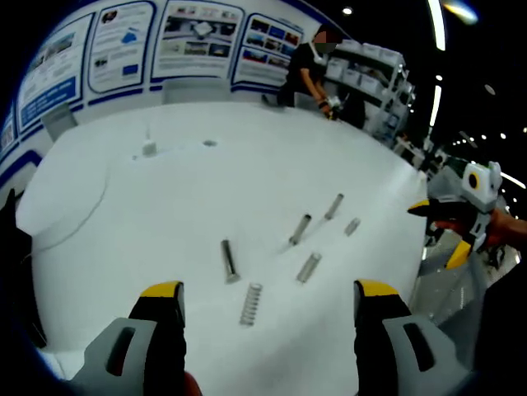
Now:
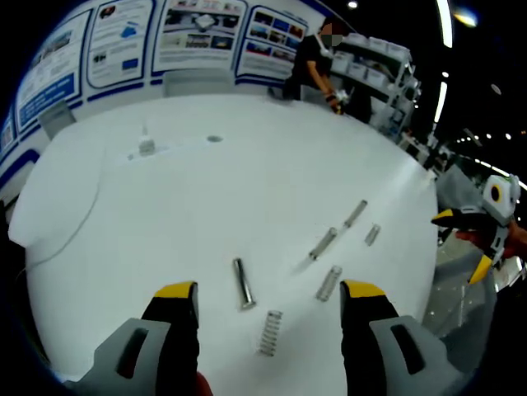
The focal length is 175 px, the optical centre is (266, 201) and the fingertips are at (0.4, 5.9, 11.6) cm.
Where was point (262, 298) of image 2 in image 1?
[246, 273]
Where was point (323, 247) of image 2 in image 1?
[301, 233]
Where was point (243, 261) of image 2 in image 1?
[230, 242]
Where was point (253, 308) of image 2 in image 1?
[237, 280]
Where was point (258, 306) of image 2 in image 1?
[242, 279]
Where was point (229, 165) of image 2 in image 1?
[223, 165]
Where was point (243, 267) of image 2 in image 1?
[230, 247]
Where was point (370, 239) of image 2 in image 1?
[350, 230]
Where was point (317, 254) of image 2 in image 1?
[297, 240]
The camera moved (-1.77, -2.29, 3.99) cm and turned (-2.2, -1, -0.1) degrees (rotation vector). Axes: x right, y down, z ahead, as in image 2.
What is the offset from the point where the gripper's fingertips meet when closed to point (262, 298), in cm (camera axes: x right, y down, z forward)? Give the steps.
Match in image 1: (246, 273)
Lens distortion: too large to triangulate
Estimated depth ≈ 17.4 cm
Right of the camera ≈ -0.4 cm
Down from the camera ≈ 10.7 cm
Offset = (right, down, depth) - fingertips = (-0.4, 10.7, 17.4) - (0.4, 5.9, 11.6) = (-0.8, 4.8, 5.8) cm
Between the fingers? no
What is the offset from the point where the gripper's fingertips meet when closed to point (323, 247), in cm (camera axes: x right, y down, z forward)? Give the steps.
Match in image 1: (301, 233)
Lens distortion: too large to triangulate
Estimated depth ≈ 20.7 cm
Right of the camera ≈ 7.2 cm
Down from the camera ≈ 5.8 cm
Offset = (right, down, depth) - fingertips = (7.2, 5.8, 20.7) - (0.4, 5.9, 11.6) = (6.8, -0.1, 9.1) cm
Between the fingers? no
